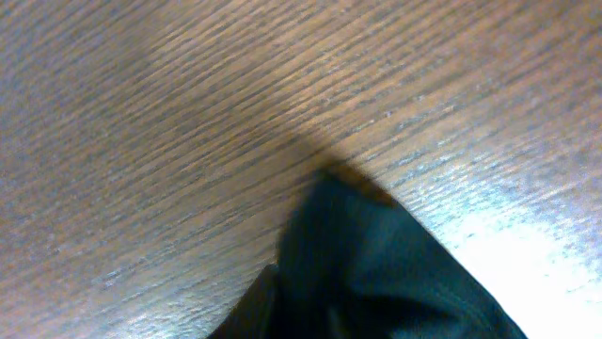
the spot at pixel x=517, y=199 depth estimate	8.9 cm
the spot at pixel x=555, y=155 camera distance	8.7 cm
the spot at pixel x=434, y=107 range from camera	8.8 cm
point-to-point distance the spot at pixel x=517, y=199–the spot at pixel x=434, y=107	3.7 cm
